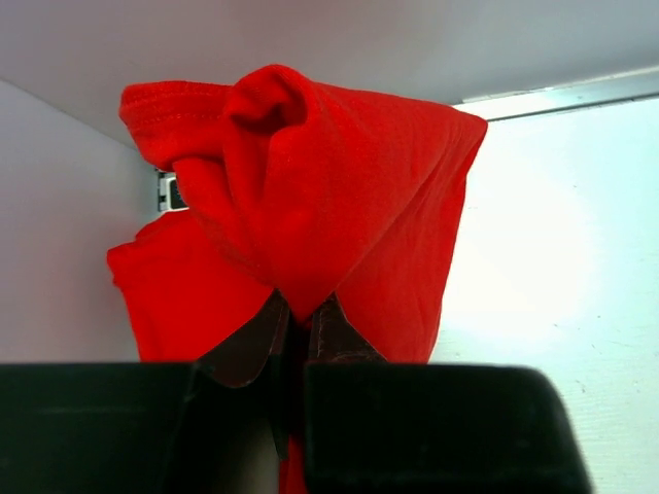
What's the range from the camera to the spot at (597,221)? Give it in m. 0.369 m, roughly.
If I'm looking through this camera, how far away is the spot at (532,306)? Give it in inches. 14.6 in, roughly.
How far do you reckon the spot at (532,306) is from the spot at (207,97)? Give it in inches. Straight line: 13.8 in.
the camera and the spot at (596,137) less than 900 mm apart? Yes.
